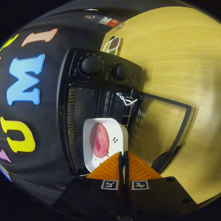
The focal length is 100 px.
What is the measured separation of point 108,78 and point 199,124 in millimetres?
195

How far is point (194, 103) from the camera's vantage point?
131mm

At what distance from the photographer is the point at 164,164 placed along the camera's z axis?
0.143 meters

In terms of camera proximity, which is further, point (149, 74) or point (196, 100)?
point (149, 74)

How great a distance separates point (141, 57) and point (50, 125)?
2.213ft

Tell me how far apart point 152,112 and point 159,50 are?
18.2 centimetres

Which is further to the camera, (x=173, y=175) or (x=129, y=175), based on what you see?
(x=173, y=175)

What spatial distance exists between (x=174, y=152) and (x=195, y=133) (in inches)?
2.49

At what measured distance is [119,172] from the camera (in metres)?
0.085

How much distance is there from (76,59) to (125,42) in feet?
0.906

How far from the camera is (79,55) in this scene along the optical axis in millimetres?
141

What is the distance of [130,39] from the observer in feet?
0.885

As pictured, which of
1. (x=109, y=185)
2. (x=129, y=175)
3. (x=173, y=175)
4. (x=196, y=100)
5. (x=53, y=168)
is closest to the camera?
(x=109, y=185)

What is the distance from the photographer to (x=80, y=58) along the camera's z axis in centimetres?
14.5

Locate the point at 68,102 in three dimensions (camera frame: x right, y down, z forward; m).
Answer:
(-0.078, -0.017, 0.174)

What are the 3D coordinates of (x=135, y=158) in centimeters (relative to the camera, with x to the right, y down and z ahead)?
(3.0, 7.2, 11.4)

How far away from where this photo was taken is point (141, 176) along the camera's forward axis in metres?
0.074

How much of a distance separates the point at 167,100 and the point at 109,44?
1.383ft

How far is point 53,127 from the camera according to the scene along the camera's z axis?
23.92 inches

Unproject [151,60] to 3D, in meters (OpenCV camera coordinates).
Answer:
(0.098, -0.149, 0.208)

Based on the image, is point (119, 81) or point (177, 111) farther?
point (119, 81)

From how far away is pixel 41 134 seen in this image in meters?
0.573

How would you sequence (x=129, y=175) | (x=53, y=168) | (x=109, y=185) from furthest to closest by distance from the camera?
(x=53, y=168) > (x=129, y=175) > (x=109, y=185)
